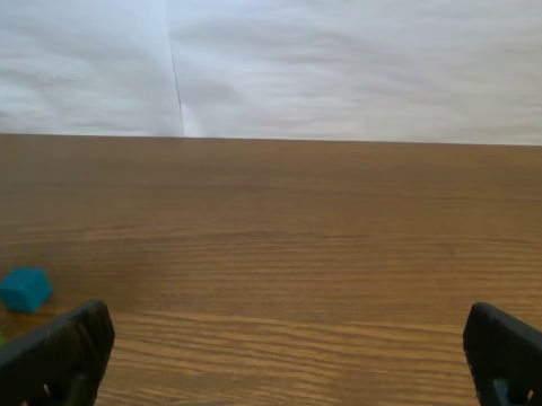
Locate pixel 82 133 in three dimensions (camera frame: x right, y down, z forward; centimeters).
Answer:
(-34.0, -12.6, 68.3)

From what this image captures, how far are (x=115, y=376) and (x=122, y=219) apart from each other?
21.4 cm

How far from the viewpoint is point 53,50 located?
606 mm

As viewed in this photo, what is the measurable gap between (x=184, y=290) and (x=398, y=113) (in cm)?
43.9

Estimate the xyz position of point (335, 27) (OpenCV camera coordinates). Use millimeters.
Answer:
(95, -254, 533)

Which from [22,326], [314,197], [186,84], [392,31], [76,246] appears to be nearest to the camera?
[22,326]

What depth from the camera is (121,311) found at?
32.8 centimetres

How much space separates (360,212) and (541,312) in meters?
0.205

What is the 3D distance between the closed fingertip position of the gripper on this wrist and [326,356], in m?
0.207

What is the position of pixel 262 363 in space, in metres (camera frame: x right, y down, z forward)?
(-0.006, 0.122, 0.280)

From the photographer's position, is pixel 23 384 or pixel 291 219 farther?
pixel 291 219

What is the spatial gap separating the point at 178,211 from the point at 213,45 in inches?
10.83

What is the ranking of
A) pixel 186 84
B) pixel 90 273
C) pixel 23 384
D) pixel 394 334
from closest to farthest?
pixel 23 384
pixel 394 334
pixel 90 273
pixel 186 84

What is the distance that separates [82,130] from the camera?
67.9 centimetres

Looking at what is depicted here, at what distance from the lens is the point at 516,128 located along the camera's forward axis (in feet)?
1.903

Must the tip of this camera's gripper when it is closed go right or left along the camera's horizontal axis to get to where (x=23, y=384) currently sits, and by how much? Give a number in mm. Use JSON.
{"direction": "left", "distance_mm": 50}

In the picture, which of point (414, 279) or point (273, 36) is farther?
point (273, 36)

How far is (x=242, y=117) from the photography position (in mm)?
628

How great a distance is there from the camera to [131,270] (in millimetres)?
373

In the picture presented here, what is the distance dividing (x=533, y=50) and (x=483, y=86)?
2.99 inches

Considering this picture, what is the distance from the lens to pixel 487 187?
1.597 feet

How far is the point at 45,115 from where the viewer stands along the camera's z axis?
2.205 feet

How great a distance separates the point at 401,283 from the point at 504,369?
28.0cm

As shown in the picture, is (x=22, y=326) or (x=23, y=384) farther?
(x=22, y=326)

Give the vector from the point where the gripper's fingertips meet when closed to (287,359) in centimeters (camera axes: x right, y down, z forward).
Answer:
(0.8, 8.9, 18.3)

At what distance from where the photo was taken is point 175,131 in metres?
0.657

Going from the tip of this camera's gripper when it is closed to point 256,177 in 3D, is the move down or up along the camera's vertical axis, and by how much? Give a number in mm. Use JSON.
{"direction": "up", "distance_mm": 68}
